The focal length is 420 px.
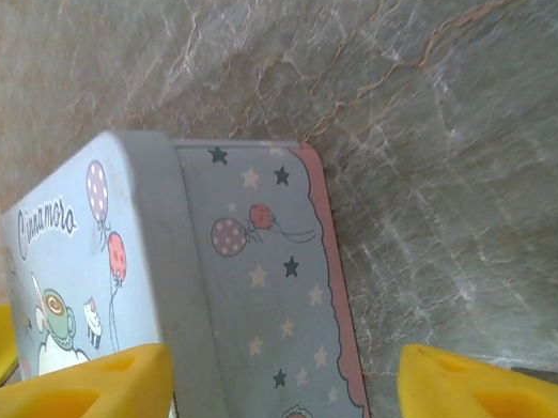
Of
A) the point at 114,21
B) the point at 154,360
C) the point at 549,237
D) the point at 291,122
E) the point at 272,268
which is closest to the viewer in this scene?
the point at 154,360

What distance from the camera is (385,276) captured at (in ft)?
0.46

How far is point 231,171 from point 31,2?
396mm

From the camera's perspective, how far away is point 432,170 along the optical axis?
12.5 centimetres

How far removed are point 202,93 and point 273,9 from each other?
0.06 metres

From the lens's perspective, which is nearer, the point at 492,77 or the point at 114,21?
the point at 492,77

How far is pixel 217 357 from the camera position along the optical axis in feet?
0.37

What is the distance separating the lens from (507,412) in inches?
2.81

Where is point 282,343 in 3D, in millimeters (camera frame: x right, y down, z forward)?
(1, 41, 128)

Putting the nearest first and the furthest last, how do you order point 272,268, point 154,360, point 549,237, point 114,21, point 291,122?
point 154,360
point 549,237
point 272,268
point 291,122
point 114,21

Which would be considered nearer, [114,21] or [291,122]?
[291,122]

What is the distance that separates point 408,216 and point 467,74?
0.147ft

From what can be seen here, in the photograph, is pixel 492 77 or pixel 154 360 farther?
pixel 492 77

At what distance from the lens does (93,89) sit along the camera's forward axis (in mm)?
306

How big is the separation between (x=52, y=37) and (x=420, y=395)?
40.5 cm

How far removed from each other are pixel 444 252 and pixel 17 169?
526 millimetres

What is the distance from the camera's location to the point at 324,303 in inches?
5.65

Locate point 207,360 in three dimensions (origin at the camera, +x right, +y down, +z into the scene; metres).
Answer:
(-0.019, 0.040, 0.110)

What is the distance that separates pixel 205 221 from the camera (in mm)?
117

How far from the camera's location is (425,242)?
0.13m

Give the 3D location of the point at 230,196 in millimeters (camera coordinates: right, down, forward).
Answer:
(-14, -4, 124)

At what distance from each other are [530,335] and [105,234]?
0.388ft

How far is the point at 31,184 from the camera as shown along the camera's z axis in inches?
18.15
